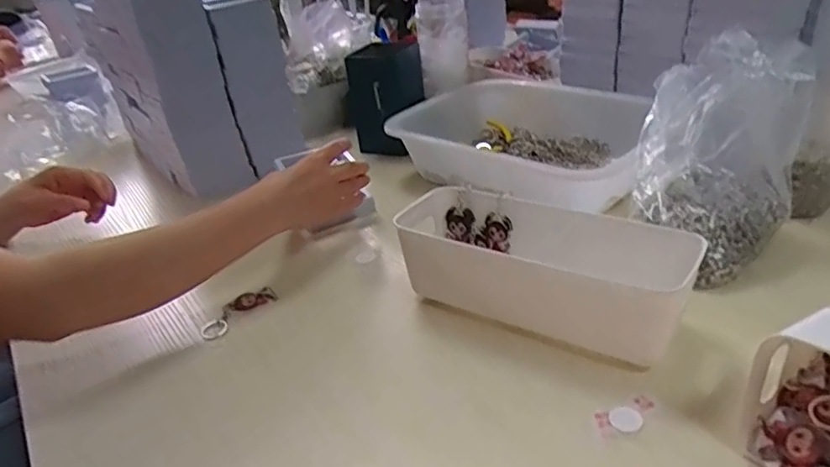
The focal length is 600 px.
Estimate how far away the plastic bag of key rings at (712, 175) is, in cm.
56.8
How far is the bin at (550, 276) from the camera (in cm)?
53.5
